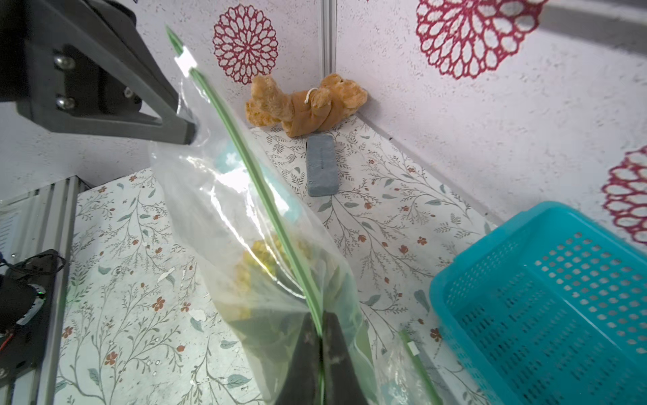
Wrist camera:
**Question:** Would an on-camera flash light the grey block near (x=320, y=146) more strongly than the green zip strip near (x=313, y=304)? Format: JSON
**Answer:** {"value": "no"}

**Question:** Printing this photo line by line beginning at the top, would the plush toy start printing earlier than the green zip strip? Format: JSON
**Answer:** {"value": "yes"}

